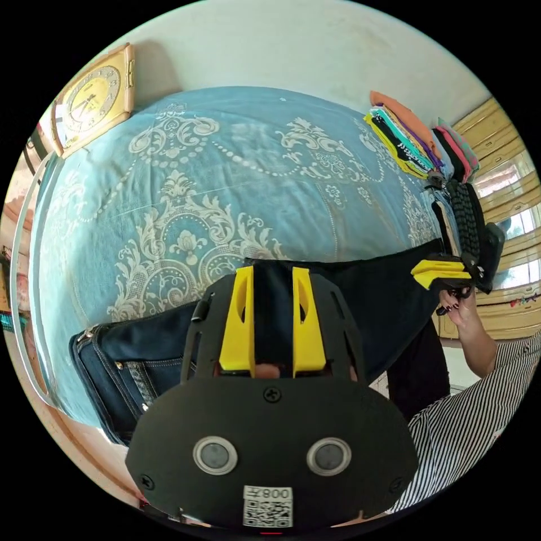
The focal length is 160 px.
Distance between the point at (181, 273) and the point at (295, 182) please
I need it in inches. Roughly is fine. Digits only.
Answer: 15
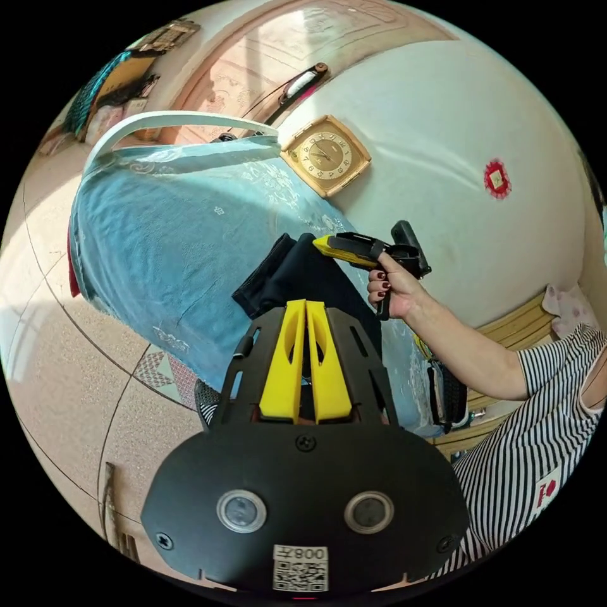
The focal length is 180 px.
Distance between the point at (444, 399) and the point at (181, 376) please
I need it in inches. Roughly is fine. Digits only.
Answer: 70
